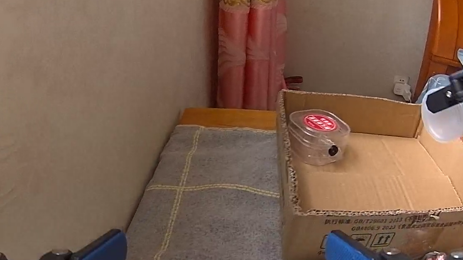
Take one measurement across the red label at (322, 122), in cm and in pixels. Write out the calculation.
Real span ≈ 4.6 cm
Edge pixels: (303, 120), (337, 125)
Span in the image = sqrt((337 - 303)^2 + (125 - 120)^2) = 34 px
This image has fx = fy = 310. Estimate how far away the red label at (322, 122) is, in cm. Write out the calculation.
Depth = focal length * real span / span in the image = 310 * 4.6 / 34 = 41.9 cm
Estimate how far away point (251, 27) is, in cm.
70.1
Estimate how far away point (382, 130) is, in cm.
45.4
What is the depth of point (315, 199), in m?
0.331
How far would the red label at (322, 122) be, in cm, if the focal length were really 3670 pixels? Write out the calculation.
Depth = focal length * real span / span in the image = 3670 * 4.6 / 34 = 496.5 cm
